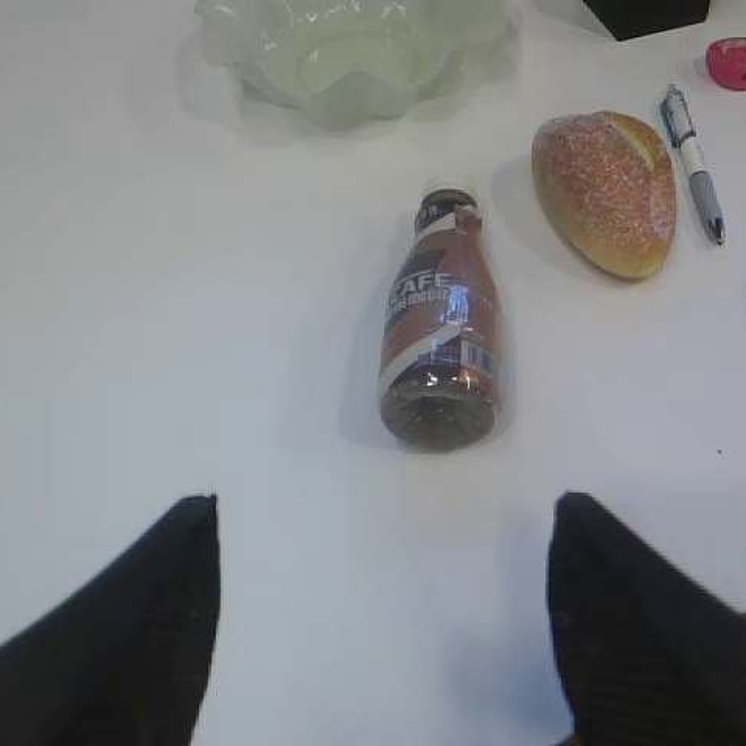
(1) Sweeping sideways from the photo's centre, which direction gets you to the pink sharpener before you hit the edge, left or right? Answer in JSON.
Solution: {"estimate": "right"}
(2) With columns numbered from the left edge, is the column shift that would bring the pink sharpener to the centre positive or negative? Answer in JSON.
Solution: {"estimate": "negative"}
